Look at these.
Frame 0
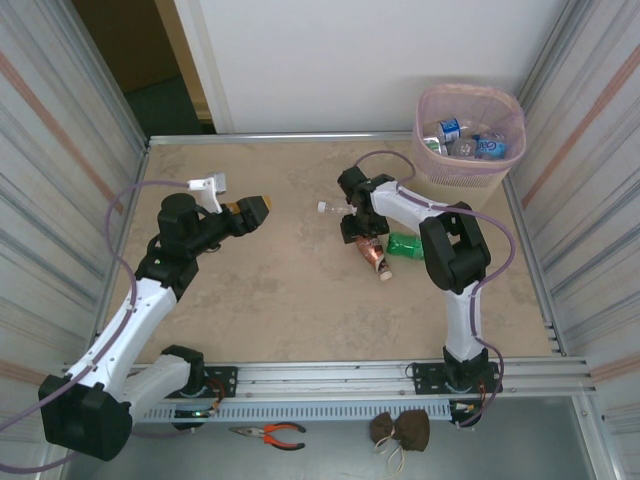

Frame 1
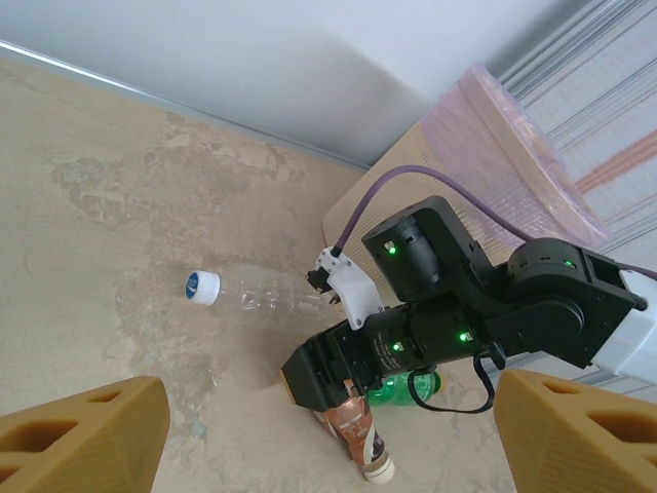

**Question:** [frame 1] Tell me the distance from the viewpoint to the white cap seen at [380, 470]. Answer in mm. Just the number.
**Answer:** 407

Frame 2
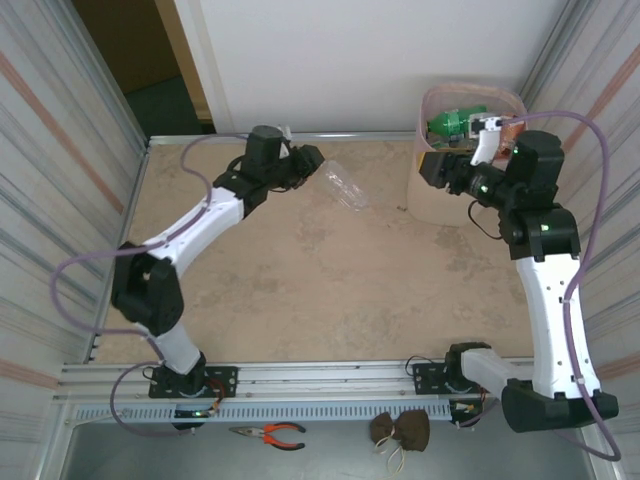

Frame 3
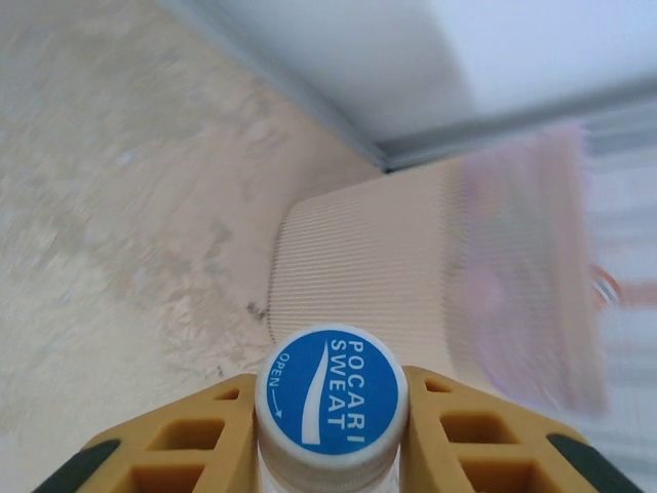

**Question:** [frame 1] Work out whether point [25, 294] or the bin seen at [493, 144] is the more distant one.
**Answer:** bin seen at [493, 144]

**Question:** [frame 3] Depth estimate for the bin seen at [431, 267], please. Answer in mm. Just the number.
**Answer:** 327

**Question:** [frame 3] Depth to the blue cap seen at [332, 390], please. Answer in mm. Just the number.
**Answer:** 73

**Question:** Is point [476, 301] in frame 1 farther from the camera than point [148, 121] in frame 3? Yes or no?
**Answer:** no

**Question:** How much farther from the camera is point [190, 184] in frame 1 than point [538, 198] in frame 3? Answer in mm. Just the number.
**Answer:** 194

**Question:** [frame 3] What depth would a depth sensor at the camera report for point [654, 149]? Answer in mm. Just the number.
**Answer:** 578

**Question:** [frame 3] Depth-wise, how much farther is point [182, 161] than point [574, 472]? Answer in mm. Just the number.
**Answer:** 314

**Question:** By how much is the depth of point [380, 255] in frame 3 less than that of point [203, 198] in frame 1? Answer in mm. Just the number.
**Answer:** 125

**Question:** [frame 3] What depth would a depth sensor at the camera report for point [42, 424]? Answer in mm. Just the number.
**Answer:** 254

